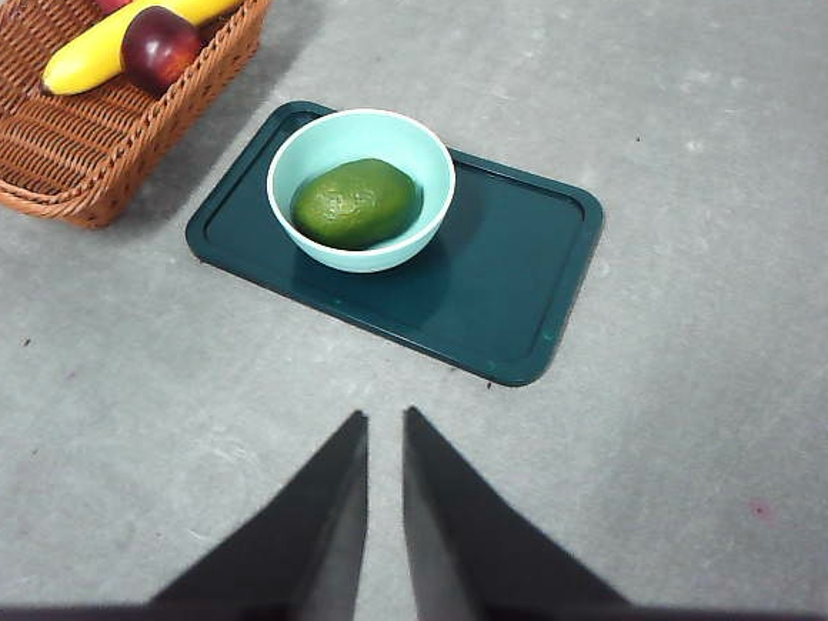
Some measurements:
Prompt: how wide would u say the dark maroon round fruit at (163, 43) is
Response: about 6.2 cm

